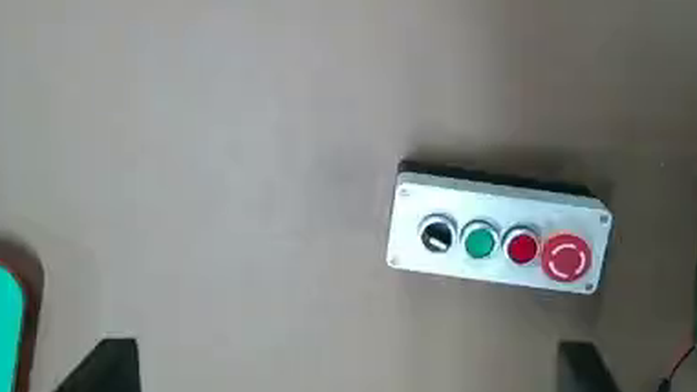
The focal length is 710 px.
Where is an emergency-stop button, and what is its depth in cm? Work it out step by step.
Position in the image: (564, 253)
Opposite edges: (566, 233), (566, 281)
Span in the image = 281 - 233 = 48 px
Physical span ~ 3.6 cm
Depth = focal length * physical span / span in the image = 710 * 3.6 / 48 = 53.2 cm
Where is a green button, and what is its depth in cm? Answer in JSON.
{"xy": [480, 244], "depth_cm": 54.9}
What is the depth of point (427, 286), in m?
0.639
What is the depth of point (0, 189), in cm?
62.4
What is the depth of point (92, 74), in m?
0.602
